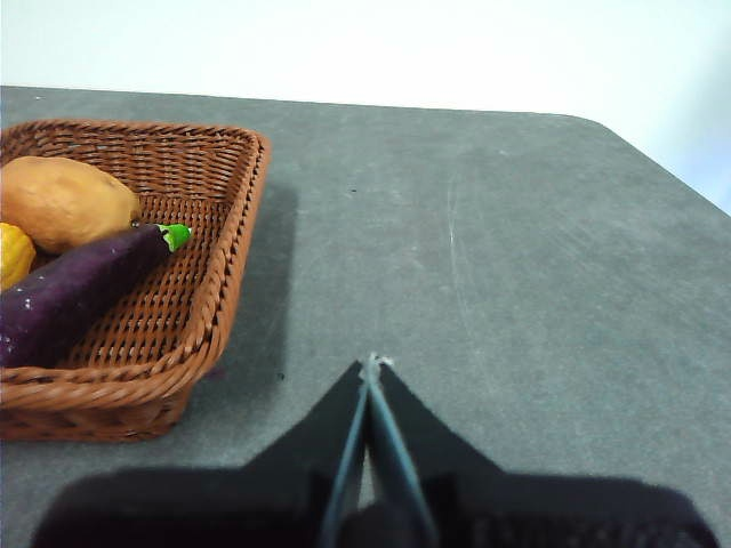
[request] Okay, the spot at pixel 368,30 versus the spot at pixel 592,465: which one's closer to the camera?
[reply] the spot at pixel 592,465
[request] Let me know the depth of the spot at pixel 487,449. Report lengths in cm.
[reply] 25.7 centimetres
[request] closer one? the spot at pixel 97,166 / the spot at pixel 666,474
[reply] the spot at pixel 666,474
[request] how far away is the spot at pixel 666,474 from the spot at pixel 474,150
Report lengths in cm.
[reply] 43.0 centimetres
[request] I need to know which of the spot at pixel 474,150 and the spot at pixel 279,388 is farther from the camera.
[reply] the spot at pixel 474,150
[request] I need the actual distance from the spot at pixel 487,449 to the spot at pixel 97,166, not the on-screen one. Report lengths in cm.
[reply] 34.9 centimetres
